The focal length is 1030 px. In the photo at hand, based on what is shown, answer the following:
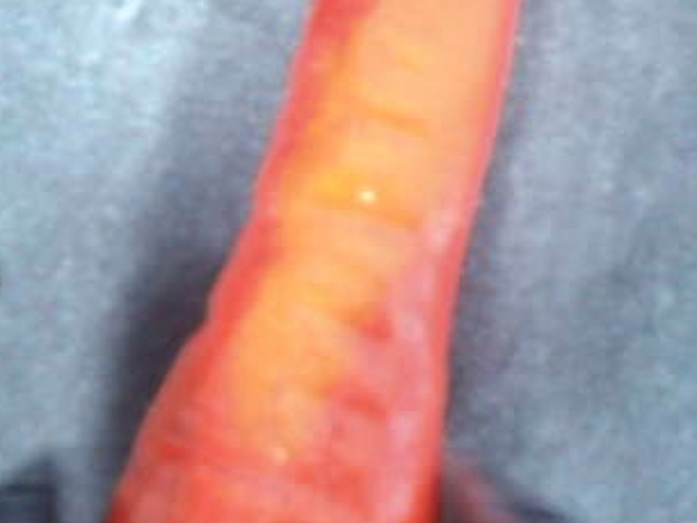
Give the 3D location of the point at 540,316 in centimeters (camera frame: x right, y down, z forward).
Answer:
(2.6, 0.8, 14.5)

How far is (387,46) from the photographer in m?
0.121

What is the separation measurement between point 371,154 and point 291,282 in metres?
0.018

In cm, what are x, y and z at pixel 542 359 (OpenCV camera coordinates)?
(2.7, 1.4, 14.4)

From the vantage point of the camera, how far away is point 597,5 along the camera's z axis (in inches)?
5.85

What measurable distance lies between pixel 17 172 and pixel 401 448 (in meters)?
0.072

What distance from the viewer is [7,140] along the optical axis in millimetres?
147

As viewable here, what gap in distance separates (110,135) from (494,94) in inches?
2.19

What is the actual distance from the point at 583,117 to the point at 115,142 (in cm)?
6.6

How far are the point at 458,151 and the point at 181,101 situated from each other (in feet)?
0.149

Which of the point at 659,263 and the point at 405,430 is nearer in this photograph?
the point at 405,430

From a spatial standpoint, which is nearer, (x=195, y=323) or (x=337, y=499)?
(x=337, y=499)

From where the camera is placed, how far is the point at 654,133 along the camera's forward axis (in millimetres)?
147

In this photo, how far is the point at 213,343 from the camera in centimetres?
11.3

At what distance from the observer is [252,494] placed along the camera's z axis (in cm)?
10.6

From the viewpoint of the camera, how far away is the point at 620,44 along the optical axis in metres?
0.148

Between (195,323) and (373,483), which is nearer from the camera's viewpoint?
(373,483)

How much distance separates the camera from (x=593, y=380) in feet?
0.472

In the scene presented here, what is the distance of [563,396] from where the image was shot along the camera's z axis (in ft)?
0.471

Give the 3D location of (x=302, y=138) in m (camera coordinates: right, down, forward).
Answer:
(-0.005, -0.014, 0.119)

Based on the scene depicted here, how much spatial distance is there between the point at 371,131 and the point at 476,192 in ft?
0.055
